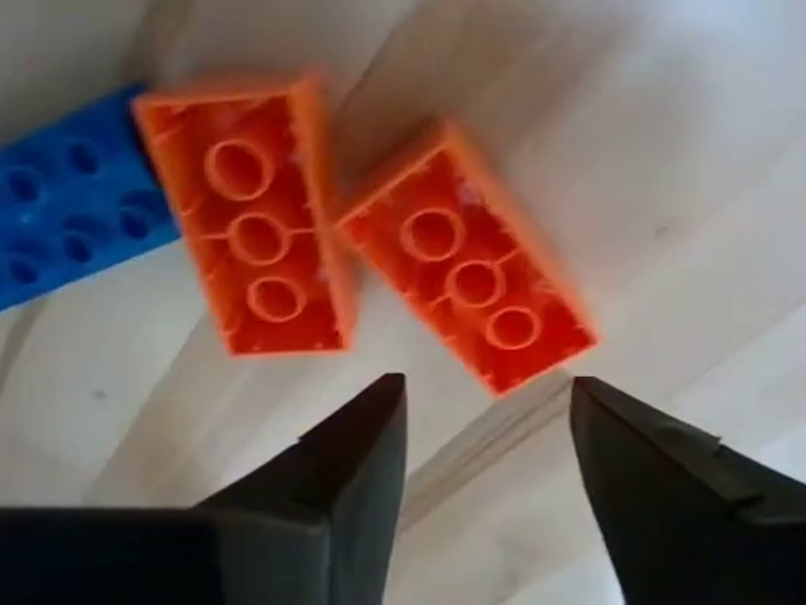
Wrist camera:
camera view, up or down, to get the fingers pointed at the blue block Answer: up
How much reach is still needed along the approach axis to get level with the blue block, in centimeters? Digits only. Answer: 1.8
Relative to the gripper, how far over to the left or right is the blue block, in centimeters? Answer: left 9.5
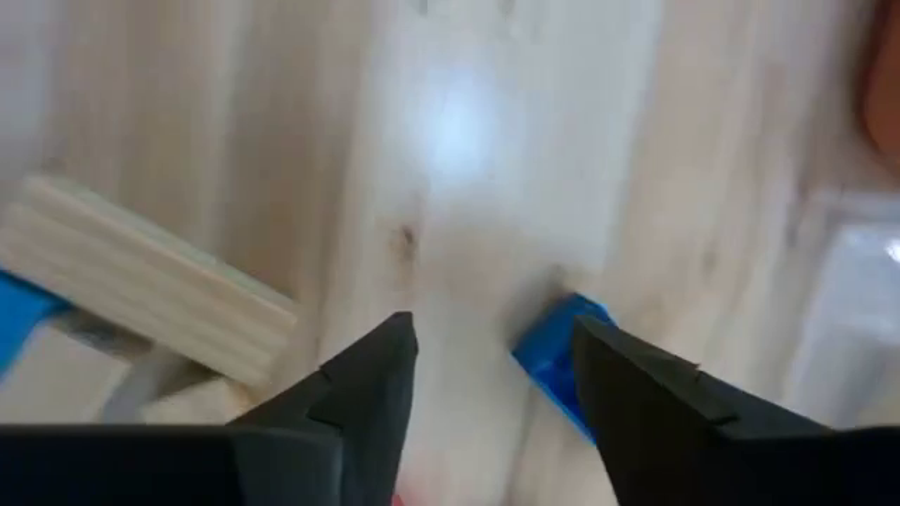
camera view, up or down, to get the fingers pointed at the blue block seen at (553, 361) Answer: down
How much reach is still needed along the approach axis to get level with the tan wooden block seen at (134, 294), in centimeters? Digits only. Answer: 1.5
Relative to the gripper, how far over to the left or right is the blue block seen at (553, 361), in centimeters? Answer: right 2.3
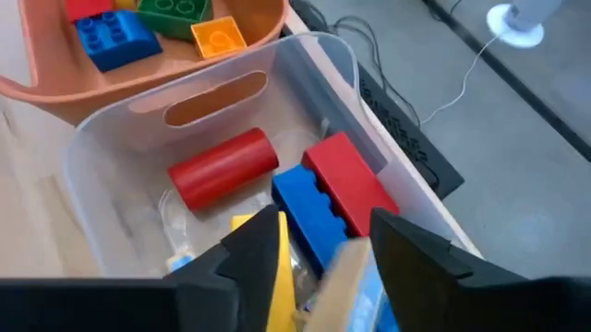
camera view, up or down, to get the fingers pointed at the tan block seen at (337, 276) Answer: down
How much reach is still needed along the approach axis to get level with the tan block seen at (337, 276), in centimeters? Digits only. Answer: 1.2
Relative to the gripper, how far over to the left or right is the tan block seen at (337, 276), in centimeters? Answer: right 0.7
